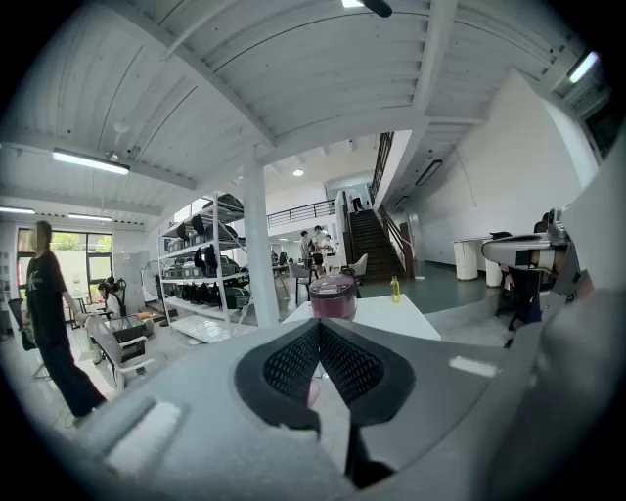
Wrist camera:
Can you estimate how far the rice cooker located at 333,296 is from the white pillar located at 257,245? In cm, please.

It comes to 142.3 cm.

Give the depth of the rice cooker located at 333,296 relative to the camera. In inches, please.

Maybe 26.1 in.

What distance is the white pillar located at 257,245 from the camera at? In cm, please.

180.4 cm.

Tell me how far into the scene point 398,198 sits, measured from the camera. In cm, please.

Around 490.2 cm.

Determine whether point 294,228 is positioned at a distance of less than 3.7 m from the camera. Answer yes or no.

no

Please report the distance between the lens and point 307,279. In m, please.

It's 2.513 m away.

